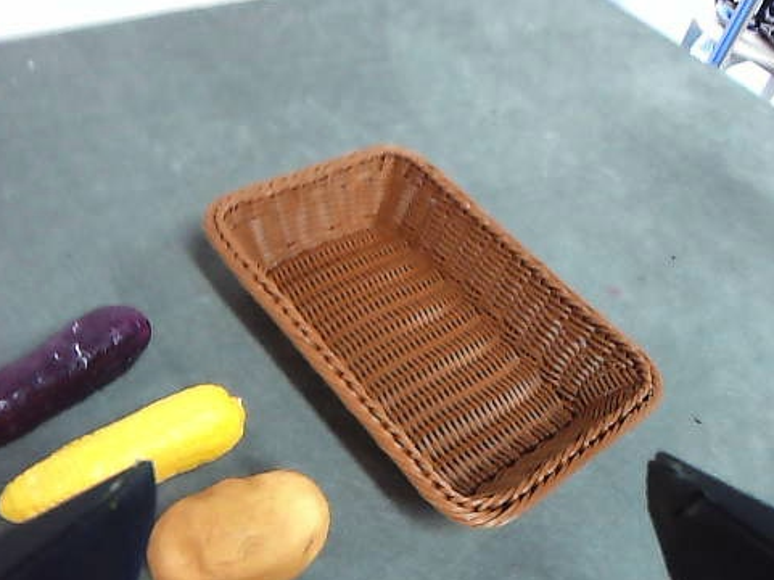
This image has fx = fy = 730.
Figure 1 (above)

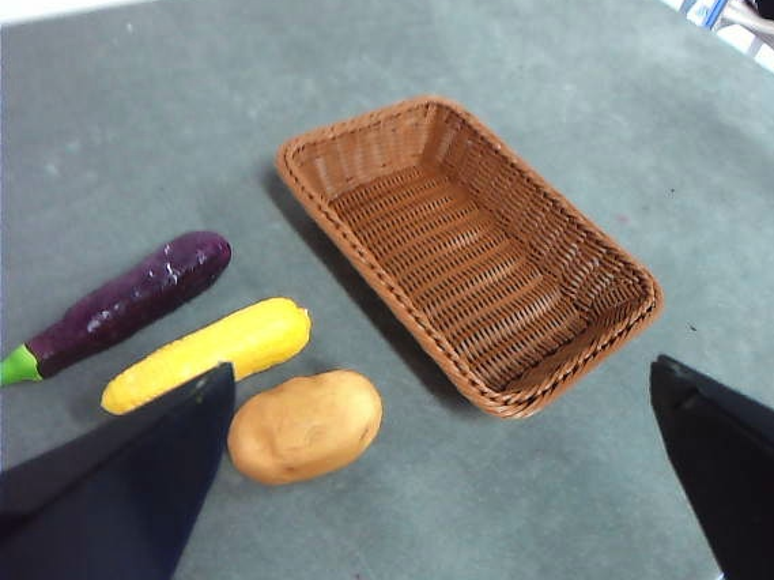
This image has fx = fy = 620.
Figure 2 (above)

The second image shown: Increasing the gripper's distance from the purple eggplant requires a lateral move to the right.
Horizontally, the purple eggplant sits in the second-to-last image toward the left.
